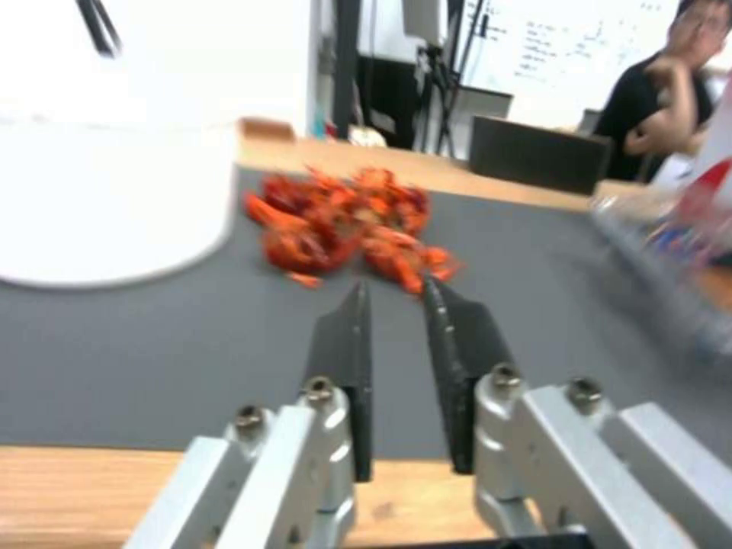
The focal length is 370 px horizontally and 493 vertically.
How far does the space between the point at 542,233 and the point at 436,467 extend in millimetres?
358

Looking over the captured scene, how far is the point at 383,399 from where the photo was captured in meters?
0.206

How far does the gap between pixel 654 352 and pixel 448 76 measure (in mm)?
1721

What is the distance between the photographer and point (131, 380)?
0.626 ft

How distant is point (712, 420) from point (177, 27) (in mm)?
804

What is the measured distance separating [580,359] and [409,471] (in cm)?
16.1

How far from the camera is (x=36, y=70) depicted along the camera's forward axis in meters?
0.313

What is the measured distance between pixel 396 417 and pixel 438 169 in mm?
513

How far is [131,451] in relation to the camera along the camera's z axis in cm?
16.2

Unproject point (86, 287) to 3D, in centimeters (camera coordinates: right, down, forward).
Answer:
(-18.2, 0.2, 24.0)

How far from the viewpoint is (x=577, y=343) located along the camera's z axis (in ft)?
0.905

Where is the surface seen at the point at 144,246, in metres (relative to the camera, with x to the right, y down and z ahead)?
(-0.146, -0.019, 0.245)

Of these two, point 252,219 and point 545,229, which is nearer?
point 252,219

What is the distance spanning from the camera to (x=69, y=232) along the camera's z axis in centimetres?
21.8

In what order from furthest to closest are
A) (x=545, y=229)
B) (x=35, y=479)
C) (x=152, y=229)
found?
(x=545, y=229)
(x=152, y=229)
(x=35, y=479)

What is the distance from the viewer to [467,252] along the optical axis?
38.0 centimetres

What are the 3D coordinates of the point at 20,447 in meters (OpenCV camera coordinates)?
(-0.146, 0.052, 0.156)

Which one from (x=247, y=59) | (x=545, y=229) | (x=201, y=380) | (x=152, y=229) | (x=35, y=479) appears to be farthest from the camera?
(x=247, y=59)

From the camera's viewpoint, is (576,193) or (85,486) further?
(576,193)

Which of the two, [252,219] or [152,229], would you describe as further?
[252,219]

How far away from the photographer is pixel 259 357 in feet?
0.714

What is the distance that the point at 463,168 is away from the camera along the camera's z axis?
694mm

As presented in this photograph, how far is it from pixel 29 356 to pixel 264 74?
56.7cm
